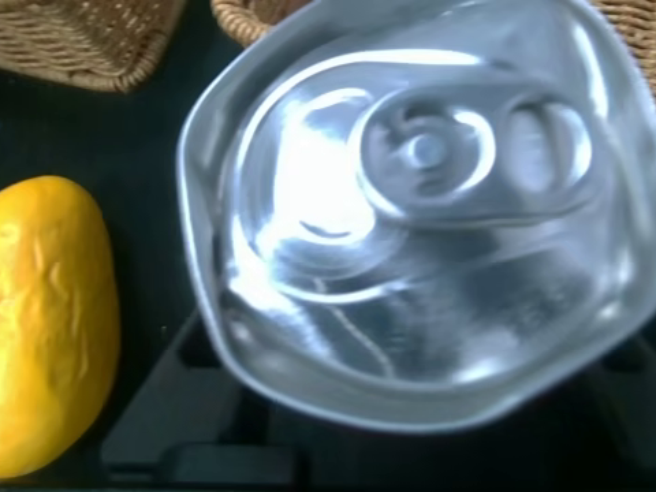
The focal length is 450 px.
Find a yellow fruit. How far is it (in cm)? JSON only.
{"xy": [29, 287], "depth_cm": 16.6}
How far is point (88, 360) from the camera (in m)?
0.171
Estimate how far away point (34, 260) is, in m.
0.169
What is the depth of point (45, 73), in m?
0.239
